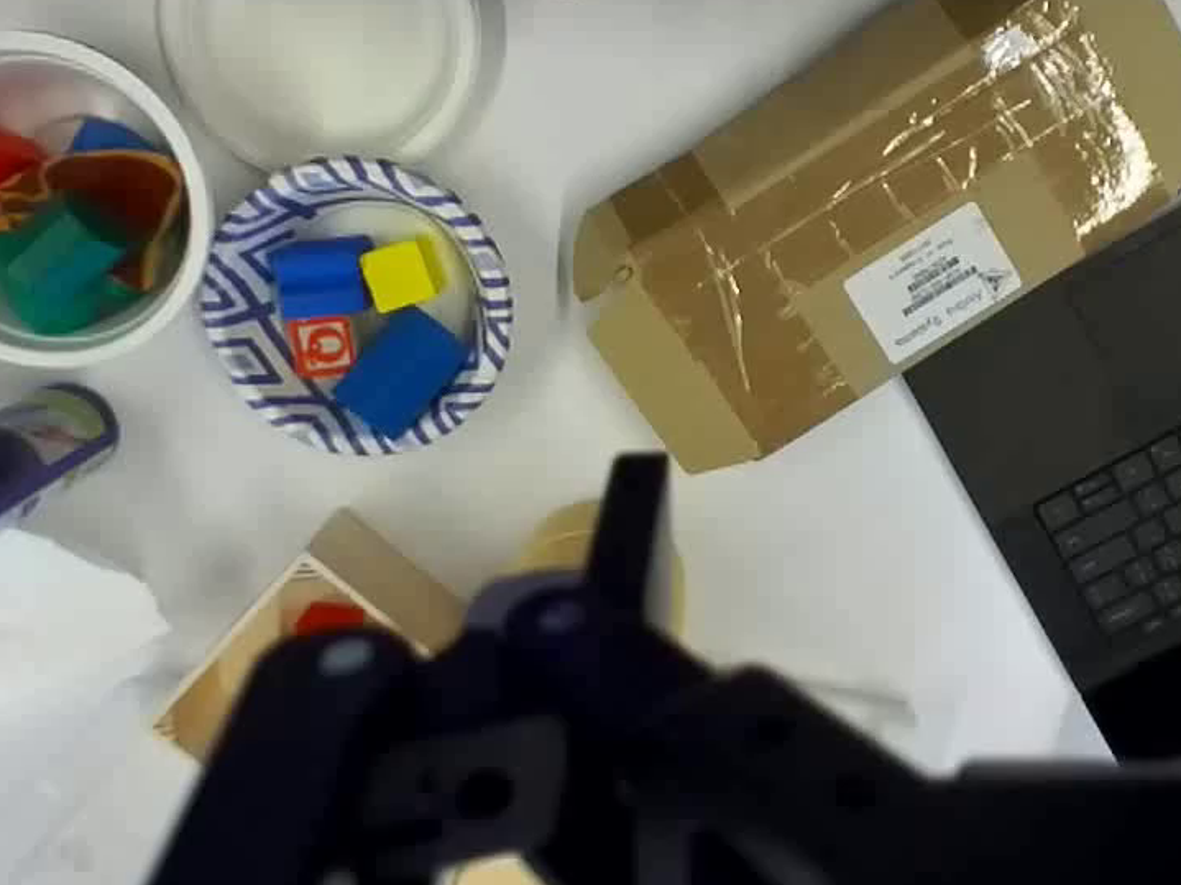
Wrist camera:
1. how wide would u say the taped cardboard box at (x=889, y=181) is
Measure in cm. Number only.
15.0
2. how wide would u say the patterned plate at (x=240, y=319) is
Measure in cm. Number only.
14.4
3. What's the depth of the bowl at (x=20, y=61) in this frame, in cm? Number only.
54.2
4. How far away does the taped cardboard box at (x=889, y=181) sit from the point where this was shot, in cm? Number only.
55.8
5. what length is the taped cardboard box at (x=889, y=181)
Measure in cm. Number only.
30.8
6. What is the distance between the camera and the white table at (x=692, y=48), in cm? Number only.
59.3
